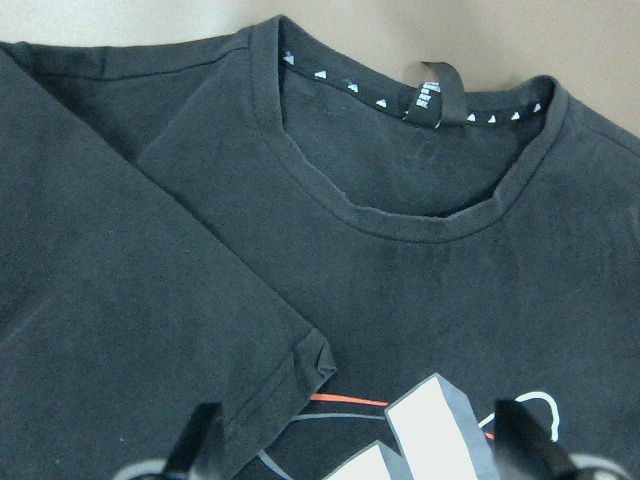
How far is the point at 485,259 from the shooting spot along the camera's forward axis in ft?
0.999

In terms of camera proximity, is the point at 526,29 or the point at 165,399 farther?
the point at 526,29

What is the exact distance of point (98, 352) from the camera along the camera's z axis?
0.236m

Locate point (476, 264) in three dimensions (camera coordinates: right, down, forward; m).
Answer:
(0.101, 0.014, 0.302)

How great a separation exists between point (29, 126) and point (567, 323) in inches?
13.46

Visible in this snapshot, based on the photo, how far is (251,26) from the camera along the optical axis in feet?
0.965

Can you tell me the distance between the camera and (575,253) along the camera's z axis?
32.1 centimetres

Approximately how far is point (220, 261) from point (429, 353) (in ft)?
0.435

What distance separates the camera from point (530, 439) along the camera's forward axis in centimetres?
11.5

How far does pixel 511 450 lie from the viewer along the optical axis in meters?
0.122

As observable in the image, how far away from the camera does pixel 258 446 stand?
0.236m

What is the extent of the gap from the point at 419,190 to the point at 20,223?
230 mm

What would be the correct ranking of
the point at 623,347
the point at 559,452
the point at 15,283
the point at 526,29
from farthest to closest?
the point at 526,29
the point at 623,347
the point at 15,283
the point at 559,452

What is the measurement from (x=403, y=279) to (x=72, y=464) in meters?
0.197

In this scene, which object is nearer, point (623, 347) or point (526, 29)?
point (623, 347)

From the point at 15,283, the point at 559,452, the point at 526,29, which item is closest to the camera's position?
the point at 559,452

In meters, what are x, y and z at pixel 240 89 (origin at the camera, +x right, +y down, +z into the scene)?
(-0.049, -0.094, 0.285)

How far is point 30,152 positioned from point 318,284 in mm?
170

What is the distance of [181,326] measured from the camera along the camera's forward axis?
0.246 meters

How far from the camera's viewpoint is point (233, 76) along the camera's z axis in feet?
0.935

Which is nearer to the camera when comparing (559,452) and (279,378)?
(559,452)

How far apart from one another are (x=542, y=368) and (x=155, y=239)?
0.800 ft

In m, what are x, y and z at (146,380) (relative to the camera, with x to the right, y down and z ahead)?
(-0.088, 0.070, 0.236)
